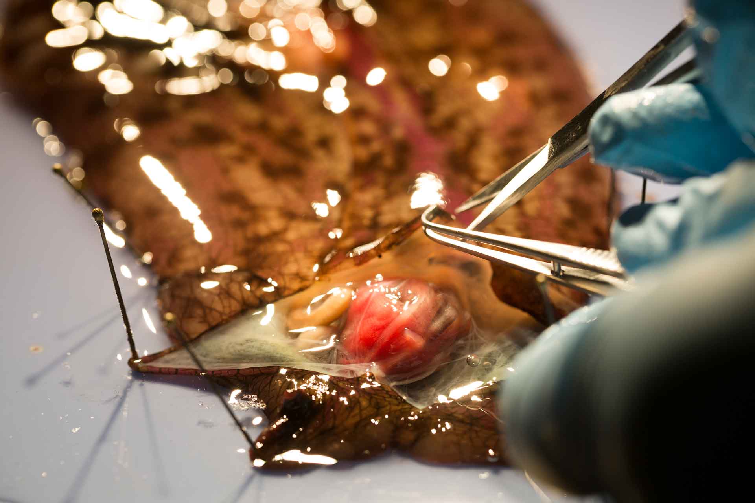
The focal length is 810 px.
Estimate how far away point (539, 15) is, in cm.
20.7
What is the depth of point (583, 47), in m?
0.205
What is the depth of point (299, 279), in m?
0.159
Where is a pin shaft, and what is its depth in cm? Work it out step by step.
Pixel: (115, 280)
Edges: (95, 208), (136, 359)
Apparent size = √((136 − 95)² + (359 − 208)²) = 156 px
Actual size ≈ 2.7 cm
Distance from the camera = focal length × actual size ÷ apparent size = 810 × 2.7 ÷ 156 = 14.0 cm
